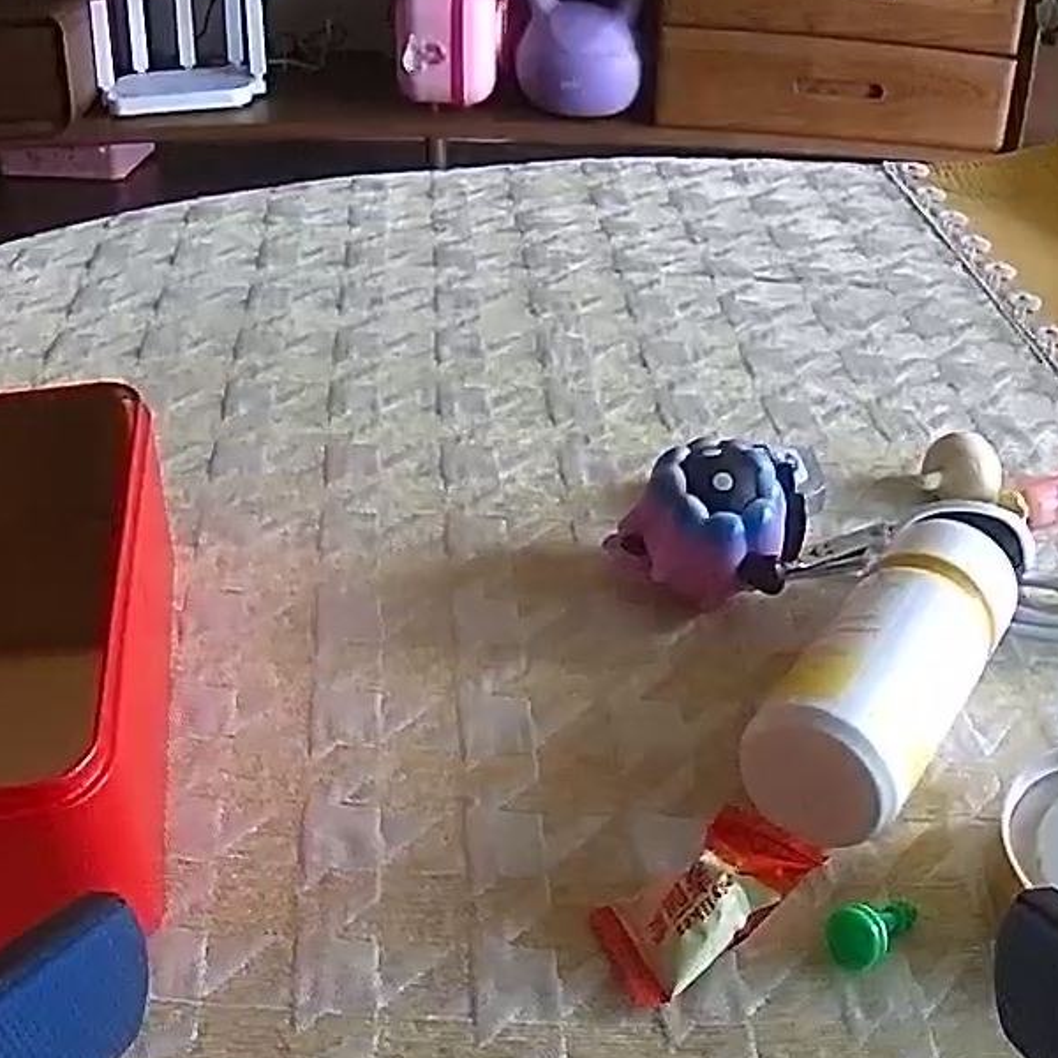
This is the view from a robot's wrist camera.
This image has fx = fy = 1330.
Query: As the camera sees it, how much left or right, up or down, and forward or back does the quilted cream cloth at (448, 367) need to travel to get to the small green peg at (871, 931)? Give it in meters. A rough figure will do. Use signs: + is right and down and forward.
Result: +0.12, +0.17, -0.23
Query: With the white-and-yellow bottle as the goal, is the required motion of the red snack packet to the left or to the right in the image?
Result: right
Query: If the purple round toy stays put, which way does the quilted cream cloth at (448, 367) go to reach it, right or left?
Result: right
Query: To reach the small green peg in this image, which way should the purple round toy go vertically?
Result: down
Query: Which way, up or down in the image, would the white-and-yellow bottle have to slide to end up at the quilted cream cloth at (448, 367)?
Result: up
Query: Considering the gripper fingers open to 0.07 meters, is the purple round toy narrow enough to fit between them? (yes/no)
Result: yes
